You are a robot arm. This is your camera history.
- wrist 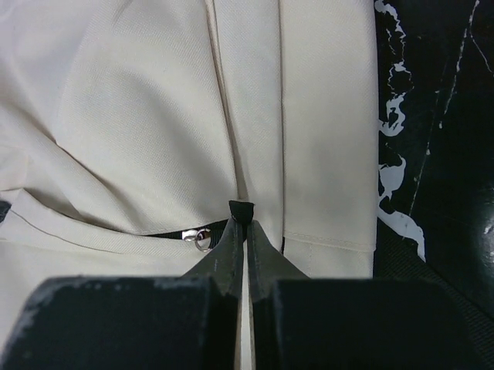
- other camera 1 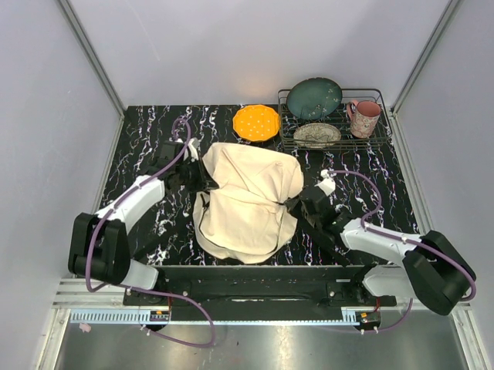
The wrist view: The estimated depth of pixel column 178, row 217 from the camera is 7.8 in.
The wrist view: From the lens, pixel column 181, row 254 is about 8.2 in away.
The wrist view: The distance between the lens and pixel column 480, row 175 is 5.7 in.
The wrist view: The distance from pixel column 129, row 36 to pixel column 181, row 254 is 5.7 in.
